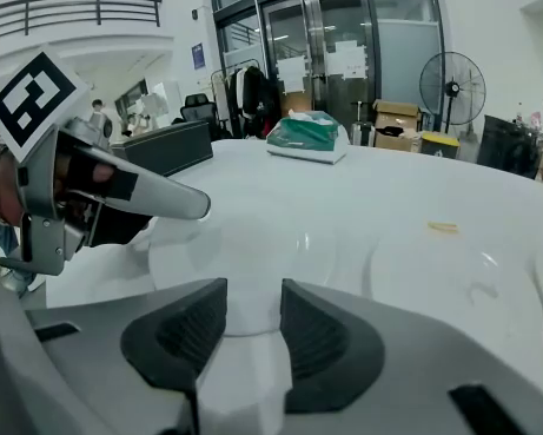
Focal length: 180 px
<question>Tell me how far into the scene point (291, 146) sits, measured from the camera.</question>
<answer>roughly 0.338 meters</answer>
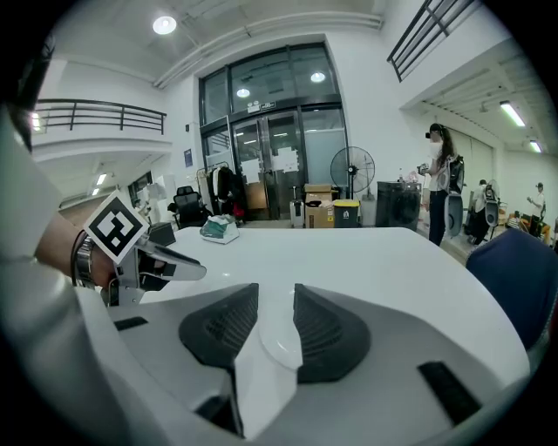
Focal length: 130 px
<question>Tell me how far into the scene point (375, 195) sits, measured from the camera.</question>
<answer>roughly 2.183 meters</answer>
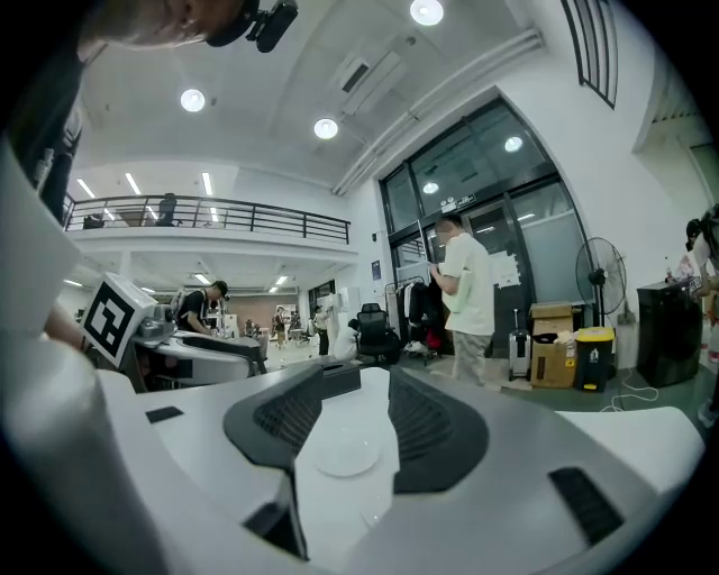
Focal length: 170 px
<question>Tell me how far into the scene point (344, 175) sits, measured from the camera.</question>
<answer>roughly 4.653 meters</answer>
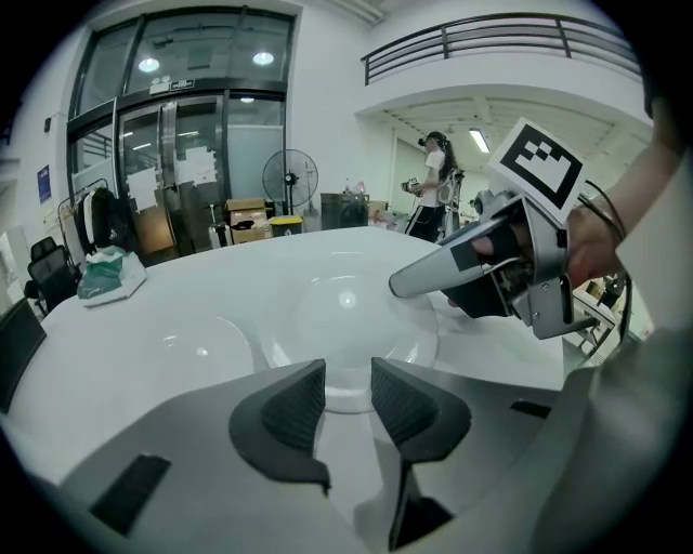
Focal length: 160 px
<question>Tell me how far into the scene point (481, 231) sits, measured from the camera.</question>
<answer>roughly 0.098 meters</answer>
